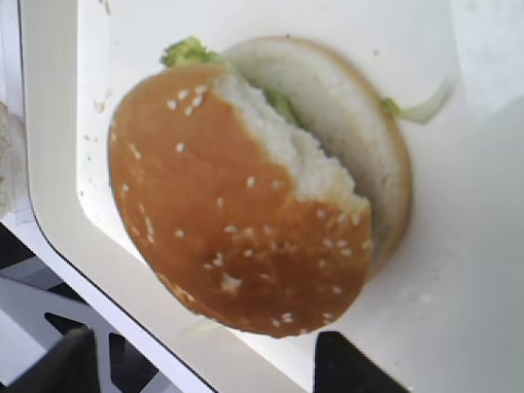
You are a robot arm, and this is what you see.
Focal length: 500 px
- Could you work out how far sideways the hand needs to shift to line up with the bun near 248,221? Roughly is fine. Answer in a sentence.
- I need to move sideways to line up with the bun near 248,221, and the move is 1 centimetre right.
